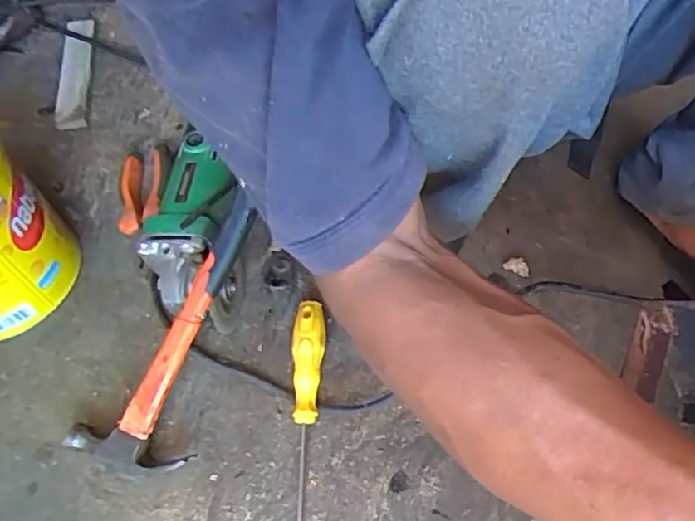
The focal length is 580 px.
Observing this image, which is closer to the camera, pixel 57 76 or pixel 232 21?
pixel 232 21

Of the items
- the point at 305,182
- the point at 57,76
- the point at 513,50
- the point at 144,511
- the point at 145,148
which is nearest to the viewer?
the point at 513,50

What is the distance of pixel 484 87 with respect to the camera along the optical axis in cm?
20.6

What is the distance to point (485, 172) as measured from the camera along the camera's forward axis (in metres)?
0.27

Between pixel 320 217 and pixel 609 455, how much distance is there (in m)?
0.14

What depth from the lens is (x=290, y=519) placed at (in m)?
0.46

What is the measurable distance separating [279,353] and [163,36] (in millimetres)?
357

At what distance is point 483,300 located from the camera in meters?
0.25

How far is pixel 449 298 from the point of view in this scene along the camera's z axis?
248mm

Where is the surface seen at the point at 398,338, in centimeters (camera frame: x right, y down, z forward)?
(2.2, 3.4, 24.7)

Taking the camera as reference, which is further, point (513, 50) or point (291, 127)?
point (291, 127)

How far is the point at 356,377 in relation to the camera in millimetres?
522

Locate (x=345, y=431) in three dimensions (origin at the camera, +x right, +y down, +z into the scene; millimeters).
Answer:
(0, 146, 494)

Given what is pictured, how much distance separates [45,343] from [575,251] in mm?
510

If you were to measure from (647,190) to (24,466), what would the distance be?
23.47 inches

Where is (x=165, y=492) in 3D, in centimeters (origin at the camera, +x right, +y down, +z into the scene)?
(-14.1, 18.2, 46.6)

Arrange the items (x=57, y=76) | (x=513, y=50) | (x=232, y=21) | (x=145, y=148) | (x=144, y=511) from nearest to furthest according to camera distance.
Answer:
(x=513, y=50) < (x=232, y=21) < (x=144, y=511) < (x=145, y=148) < (x=57, y=76)

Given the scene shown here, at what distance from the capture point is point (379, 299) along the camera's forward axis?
0.841 feet

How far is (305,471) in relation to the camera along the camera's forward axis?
47.2cm

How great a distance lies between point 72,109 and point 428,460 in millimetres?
588

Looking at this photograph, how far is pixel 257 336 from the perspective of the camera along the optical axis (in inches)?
21.53

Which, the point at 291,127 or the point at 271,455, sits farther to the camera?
the point at 271,455

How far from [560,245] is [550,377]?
1.320 ft
